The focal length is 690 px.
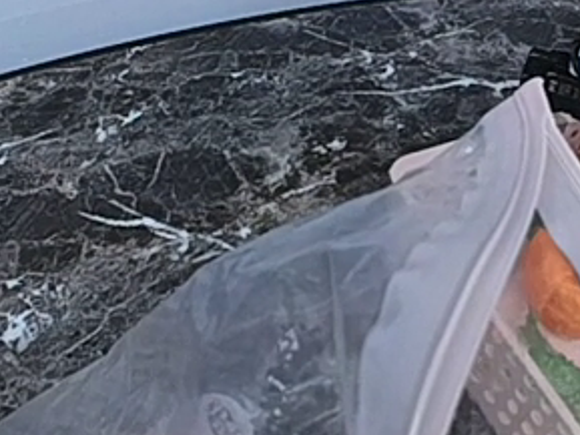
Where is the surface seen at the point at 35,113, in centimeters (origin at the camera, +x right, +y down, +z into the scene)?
(-20.1, -8.3, 51.6)

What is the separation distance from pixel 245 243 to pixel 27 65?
28.6 centimetres

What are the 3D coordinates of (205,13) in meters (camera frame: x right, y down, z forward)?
(-0.081, -0.190, 0.623)

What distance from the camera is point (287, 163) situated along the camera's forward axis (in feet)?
1.636

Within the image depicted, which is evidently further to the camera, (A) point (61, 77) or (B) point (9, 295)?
(A) point (61, 77)

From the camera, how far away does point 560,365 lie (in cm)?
32.0

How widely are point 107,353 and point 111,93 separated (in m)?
0.238

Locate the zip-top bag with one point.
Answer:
(257,425)

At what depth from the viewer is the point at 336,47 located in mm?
596

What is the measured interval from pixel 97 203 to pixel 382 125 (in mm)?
225

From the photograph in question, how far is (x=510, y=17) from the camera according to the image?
2.184 feet

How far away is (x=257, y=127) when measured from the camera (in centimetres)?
52.1

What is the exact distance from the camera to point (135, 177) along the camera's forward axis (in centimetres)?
48.1

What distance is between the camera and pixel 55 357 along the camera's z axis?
38.6 centimetres

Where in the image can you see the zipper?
(472, 307)

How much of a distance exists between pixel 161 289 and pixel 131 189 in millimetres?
86

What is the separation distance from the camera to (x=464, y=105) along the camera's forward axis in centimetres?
56.1
